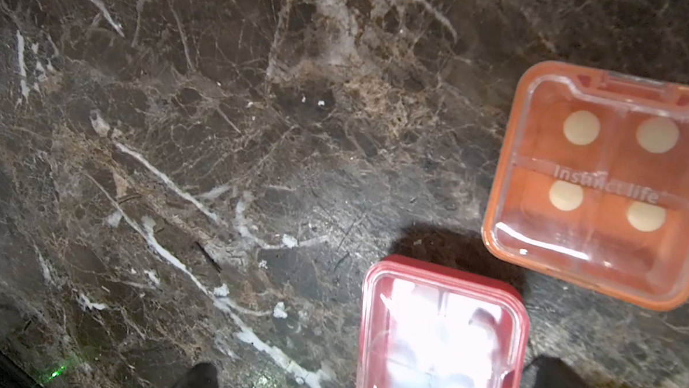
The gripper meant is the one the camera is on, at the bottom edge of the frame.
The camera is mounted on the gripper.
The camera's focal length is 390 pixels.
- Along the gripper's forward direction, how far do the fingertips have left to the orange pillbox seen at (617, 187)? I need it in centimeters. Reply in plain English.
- The remaining forward travel before the fingers are even with the orange pillbox seen at (617, 187) is 5.4 cm.
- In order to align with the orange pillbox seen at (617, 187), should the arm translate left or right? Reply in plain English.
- To center on the orange pillbox seen at (617, 187), the arm must translate right.
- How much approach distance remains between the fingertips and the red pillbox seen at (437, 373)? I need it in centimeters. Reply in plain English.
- To be level with the red pillbox seen at (437, 373), the gripper must still advance 4.8 cm.
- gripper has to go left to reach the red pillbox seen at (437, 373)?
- nope
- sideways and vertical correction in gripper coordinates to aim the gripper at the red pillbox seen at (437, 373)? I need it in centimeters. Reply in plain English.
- The sideways and vertical offset from the gripper's axis to the red pillbox seen at (437, 373) is 2.5 cm to the right and 6.3 cm down.
